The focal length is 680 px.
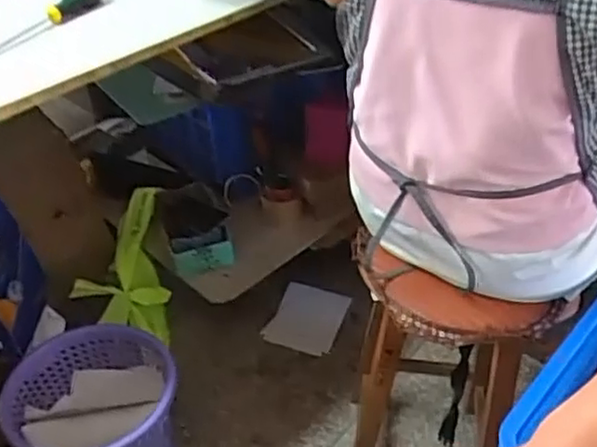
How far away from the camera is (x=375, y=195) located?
91.4 centimetres

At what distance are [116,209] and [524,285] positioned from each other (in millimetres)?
1325

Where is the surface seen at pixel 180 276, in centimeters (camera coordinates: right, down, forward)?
(-27.1, 12.4, 160.2)

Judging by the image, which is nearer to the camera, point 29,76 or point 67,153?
point 29,76

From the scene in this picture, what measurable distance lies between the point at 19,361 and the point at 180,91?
0.699 m

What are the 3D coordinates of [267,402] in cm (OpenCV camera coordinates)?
(-7.1, 41.6, 156.6)

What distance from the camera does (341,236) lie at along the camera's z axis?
1.626 metres

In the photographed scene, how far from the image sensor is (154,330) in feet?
5.324

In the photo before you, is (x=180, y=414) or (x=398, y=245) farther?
(x=180, y=414)

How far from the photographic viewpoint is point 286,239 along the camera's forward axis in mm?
1633

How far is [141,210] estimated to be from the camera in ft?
5.845

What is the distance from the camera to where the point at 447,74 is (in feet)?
2.276

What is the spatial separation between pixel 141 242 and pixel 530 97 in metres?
1.206

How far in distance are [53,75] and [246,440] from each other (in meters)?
0.837

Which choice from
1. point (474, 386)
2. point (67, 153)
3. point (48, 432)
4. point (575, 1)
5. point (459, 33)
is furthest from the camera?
point (67, 153)

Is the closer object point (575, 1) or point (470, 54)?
point (575, 1)

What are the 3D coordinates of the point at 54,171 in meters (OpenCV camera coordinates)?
(-0.591, -0.125, 1.717)

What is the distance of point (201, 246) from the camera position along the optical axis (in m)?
1.600

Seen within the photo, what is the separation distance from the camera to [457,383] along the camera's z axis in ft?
3.061

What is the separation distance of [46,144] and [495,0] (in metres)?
1.298

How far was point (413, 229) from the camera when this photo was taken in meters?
0.870

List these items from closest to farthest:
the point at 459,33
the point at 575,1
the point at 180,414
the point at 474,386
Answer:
1. the point at 575,1
2. the point at 459,33
3. the point at 474,386
4. the point at 180,414

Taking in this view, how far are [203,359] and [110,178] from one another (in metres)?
0.562
